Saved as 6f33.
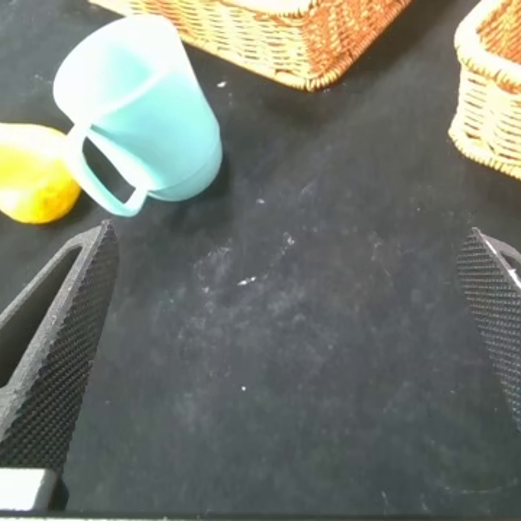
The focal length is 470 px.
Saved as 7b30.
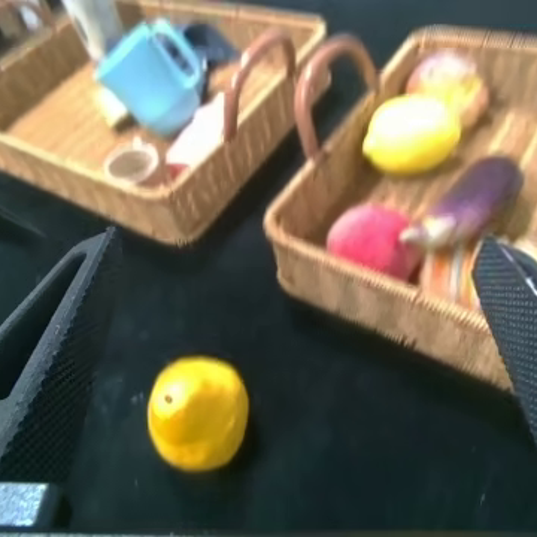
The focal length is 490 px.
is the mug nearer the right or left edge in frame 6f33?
left
